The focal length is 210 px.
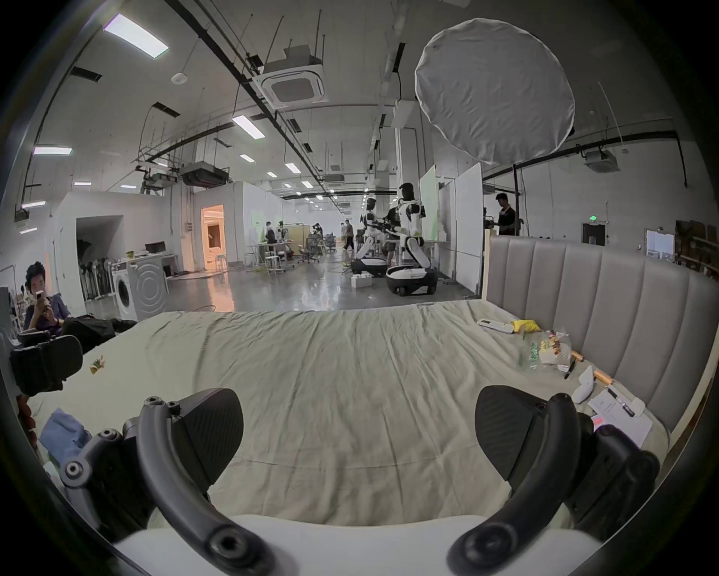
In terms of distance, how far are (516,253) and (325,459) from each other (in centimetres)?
98.5

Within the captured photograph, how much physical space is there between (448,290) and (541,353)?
2.701 meters

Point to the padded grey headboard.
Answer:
[602, 292]

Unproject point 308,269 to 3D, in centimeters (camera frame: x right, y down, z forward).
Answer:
(-136.4, -49.0, 547.9)

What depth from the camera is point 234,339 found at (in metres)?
0.706

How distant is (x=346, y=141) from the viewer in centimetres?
619.0

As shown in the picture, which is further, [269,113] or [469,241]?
[269,113]

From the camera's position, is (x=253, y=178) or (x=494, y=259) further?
(x=253, y=178)

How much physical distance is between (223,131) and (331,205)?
4433 millimetres

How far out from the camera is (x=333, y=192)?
6.810 meters

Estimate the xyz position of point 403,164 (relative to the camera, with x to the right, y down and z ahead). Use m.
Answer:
(1.246, -3.534, 5.340)

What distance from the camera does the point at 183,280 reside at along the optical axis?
4.970 meters

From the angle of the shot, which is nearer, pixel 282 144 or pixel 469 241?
pixel 469 241

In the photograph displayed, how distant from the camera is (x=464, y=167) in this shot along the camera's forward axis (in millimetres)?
5660

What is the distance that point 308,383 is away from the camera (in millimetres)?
490

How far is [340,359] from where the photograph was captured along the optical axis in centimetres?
59.9

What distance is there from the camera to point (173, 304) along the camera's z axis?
2.972 meters

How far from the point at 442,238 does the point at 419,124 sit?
14.154ft

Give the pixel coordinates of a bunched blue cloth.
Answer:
[58,428]
